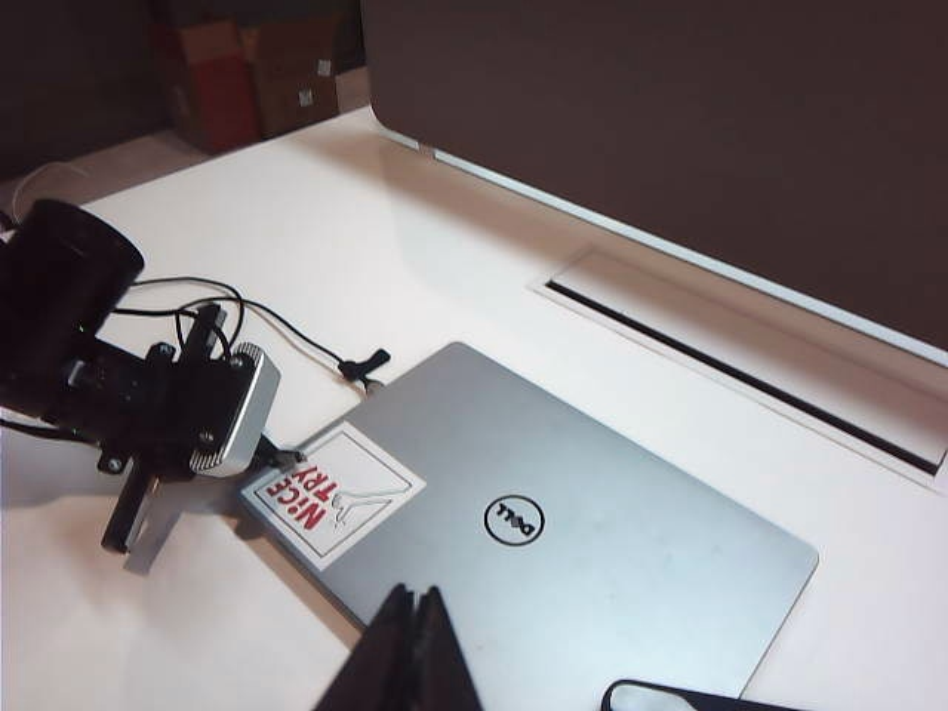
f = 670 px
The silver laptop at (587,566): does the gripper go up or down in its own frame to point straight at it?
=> down
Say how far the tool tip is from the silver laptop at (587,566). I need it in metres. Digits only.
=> 0.349
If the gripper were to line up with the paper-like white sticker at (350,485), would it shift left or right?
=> left
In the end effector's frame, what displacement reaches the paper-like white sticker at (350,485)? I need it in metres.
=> left: 0.089, down: 0.242, forward: 0.288
